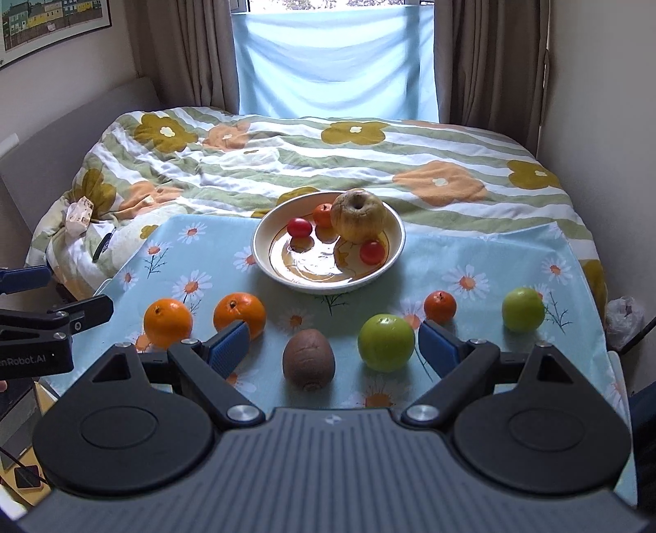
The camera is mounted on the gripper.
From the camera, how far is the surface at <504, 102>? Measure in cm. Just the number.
118.7
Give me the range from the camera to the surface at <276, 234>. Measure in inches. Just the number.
17.2
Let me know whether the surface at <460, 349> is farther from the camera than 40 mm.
Yes.
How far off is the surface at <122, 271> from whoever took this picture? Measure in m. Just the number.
0.378
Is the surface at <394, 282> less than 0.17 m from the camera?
No.
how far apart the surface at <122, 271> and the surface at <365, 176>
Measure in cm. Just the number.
73.5
